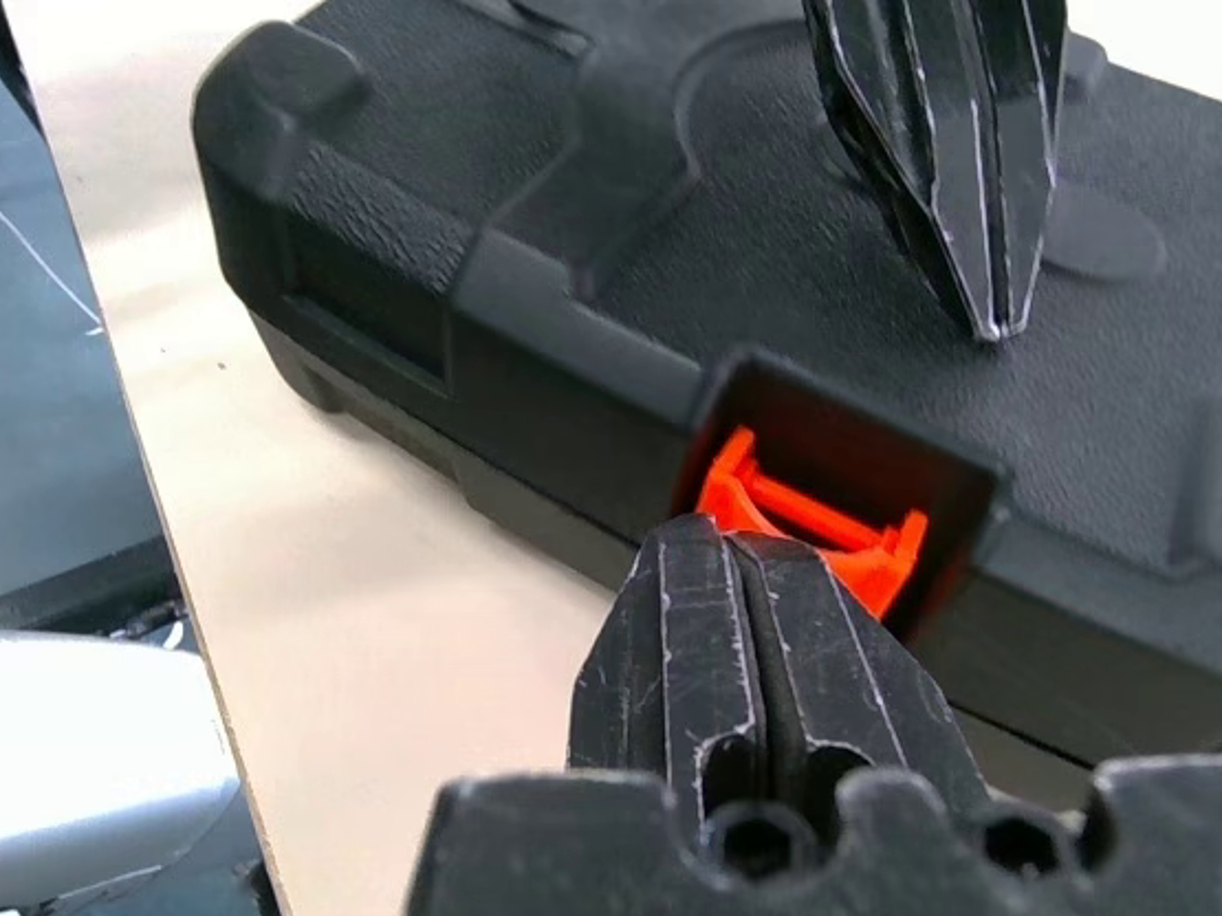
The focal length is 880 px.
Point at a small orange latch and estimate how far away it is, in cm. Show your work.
Location: (815, 522)
Endpoints: (708, 469), (912, 572)
Size in pixels = √((912 − 708)² + (572 − 469)²) = 229 px
Physical size ≈ 3.0 cm
Depth = focal length × physical size / size in pixels = 880 × 3.0 / 229 = 11.5 cm
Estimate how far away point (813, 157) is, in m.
0.146
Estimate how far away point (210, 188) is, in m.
0.141
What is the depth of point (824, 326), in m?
0.127
